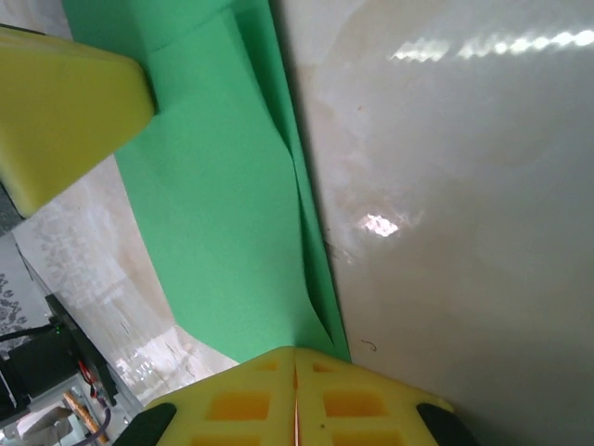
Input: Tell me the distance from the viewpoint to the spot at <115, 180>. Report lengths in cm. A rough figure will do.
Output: 14 cm.
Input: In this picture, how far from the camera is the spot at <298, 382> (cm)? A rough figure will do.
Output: 7 cm.
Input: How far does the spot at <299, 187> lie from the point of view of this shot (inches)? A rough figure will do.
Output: 3 in.
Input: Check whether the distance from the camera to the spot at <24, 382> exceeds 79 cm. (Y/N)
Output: N.
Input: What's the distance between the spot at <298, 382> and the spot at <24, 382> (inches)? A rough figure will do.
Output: 17 in.
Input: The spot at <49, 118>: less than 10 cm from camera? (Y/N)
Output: Y.
